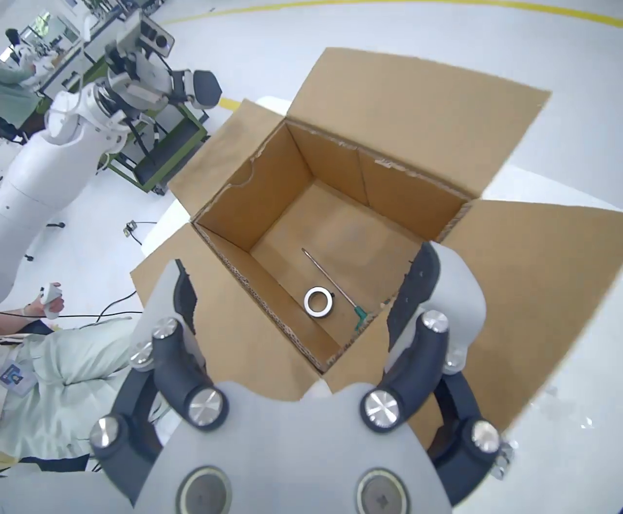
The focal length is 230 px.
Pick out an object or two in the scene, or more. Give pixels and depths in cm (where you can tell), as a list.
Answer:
- rod [338, 287]: 39.7 cm
- ring [318, 302]
- box [272, 194]: 44.6 cm

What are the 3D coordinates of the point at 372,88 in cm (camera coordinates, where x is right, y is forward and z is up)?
(9.0, 29.2, 20.5)

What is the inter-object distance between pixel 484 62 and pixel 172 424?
2.176 metres

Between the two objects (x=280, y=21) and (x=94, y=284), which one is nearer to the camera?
(x=94, y=284)

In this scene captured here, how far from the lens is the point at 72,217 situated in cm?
204.0

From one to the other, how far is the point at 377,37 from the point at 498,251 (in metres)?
2.045

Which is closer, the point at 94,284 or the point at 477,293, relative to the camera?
the point at 477,293

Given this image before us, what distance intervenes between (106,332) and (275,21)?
9.484 feet

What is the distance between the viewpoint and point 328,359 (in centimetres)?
26.1

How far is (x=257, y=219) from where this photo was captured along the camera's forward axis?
45.6 centimetres

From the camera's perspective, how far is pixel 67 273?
1723 mm

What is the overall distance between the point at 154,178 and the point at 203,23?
2.630 meters

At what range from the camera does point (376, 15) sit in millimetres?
1640

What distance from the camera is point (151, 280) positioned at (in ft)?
1.077

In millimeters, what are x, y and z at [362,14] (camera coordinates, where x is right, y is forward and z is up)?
(473, 1705, 1837)

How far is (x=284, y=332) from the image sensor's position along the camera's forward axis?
0.830 feet

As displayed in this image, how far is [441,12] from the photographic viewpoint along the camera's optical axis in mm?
1418

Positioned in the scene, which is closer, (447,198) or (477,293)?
(477,293)
